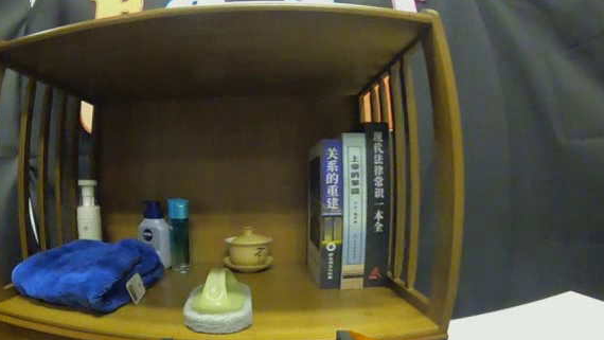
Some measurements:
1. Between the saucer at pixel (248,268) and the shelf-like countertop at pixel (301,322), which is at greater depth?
the saucer
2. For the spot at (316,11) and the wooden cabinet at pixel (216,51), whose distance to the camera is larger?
the wooden cabinet at pixel (216,51)
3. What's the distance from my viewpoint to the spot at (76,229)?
555 mm
